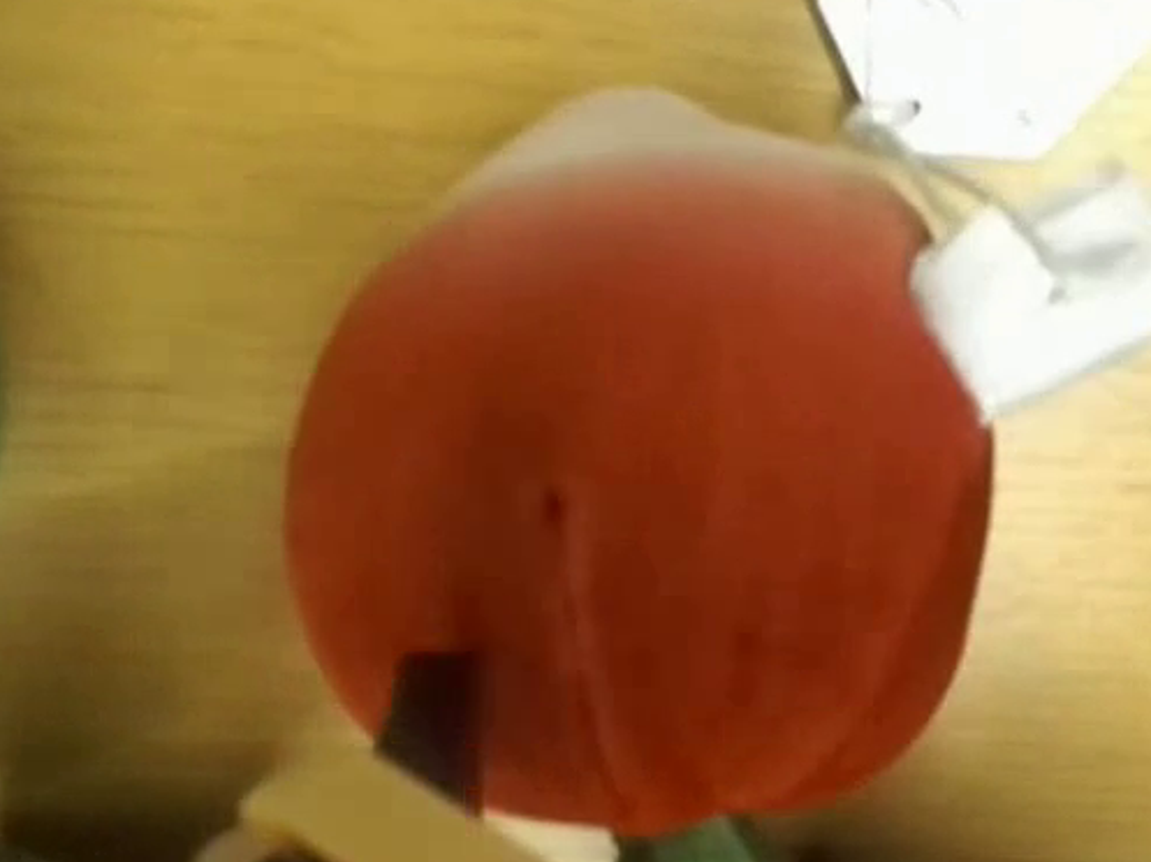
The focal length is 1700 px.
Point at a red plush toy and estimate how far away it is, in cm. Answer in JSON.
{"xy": [640, 480], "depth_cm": 15.5}
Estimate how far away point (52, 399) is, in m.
0.214
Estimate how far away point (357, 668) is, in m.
0.176
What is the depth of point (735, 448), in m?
0.155
